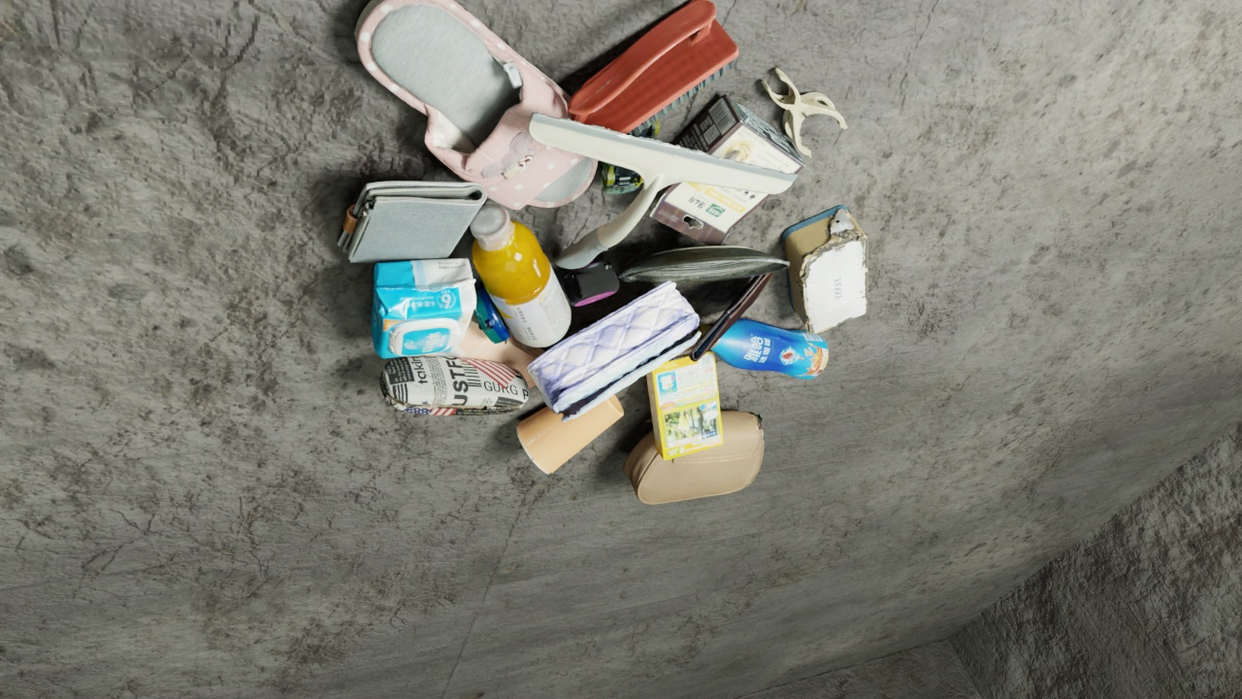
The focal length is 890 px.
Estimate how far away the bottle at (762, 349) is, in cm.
114.2
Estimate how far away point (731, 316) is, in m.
1.021
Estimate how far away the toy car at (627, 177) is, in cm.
81.6
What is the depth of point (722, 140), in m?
0.848
